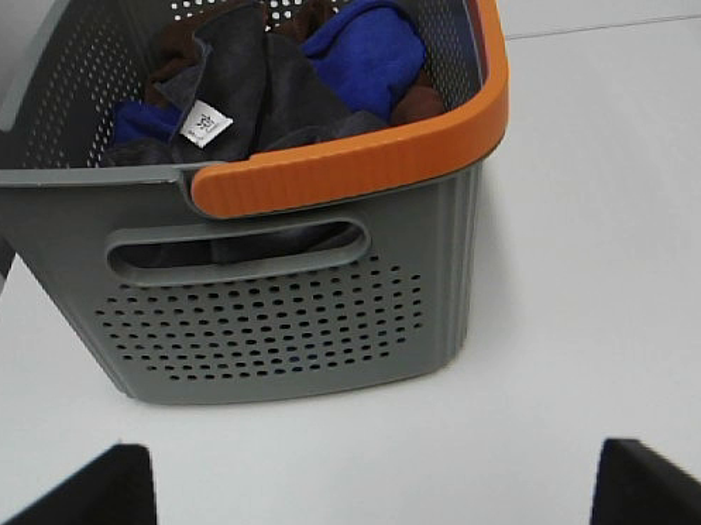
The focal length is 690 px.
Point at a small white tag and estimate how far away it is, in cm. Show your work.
Location: (203, 123)
Opposite edges: (195, 143), (215, 110)
Size in the image = sqrt((215 - 195)^2 + (143 - 110)^2) = 39 px
Physical size ≈ 2.5 cm
Depth = focal length * physical size / size in the image = 690 * 2.5 / 39 = 44.2 cm
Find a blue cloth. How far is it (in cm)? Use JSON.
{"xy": [367, 52], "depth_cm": 52.5}
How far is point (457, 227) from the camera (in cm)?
34.5
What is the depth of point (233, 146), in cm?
43.8
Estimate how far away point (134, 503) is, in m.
0.110
